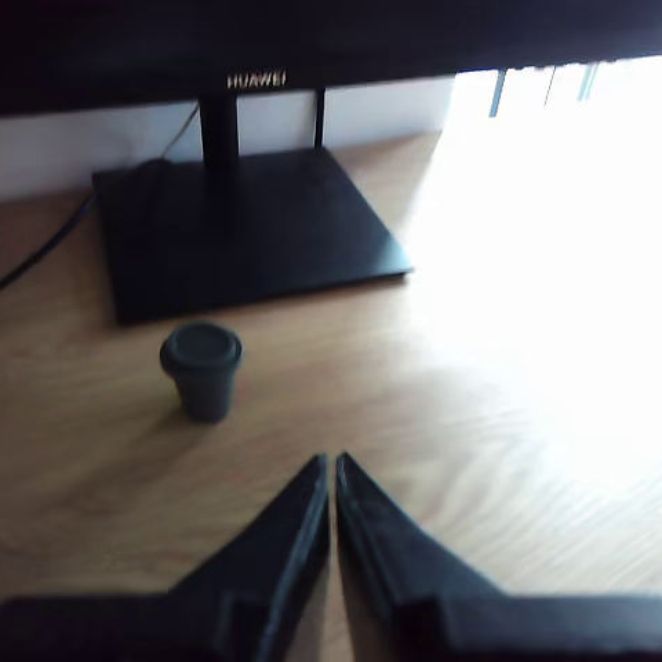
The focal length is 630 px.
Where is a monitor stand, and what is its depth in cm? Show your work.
Position in the image: (244, 226)
Edges: (100, 224), (349, 178)
Span in pixels = √((349 - 100)² + (224 - 178)²) = 253 px
Physical span ≈ 17.8 cm
Depth = focal length × physical span / span in pixels = 630 × 17.8 / 253 = 44.3 cm
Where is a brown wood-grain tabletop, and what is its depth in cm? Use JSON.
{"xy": [39, 455], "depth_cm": 27.9}
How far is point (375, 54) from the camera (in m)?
0.345
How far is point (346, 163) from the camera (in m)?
0.514
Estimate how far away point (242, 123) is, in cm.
49.1
